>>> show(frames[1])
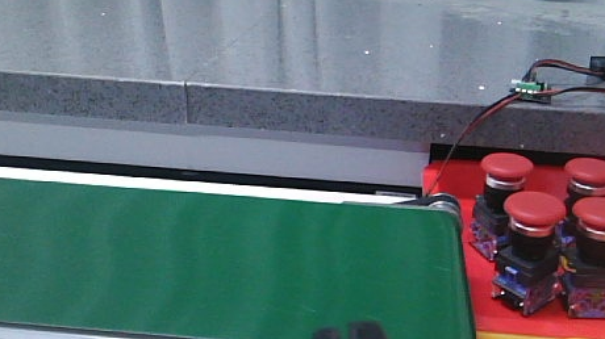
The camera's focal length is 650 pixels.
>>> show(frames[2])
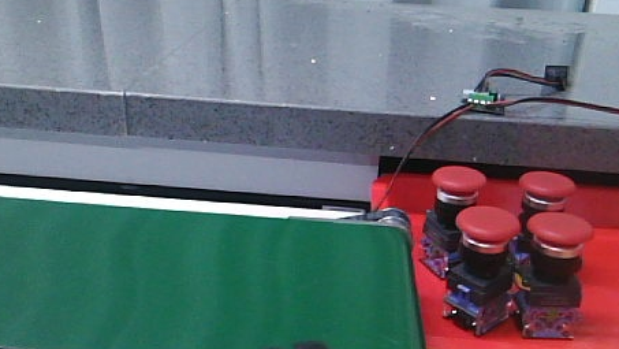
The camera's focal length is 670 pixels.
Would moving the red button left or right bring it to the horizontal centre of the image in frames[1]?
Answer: left
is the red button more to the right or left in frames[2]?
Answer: right
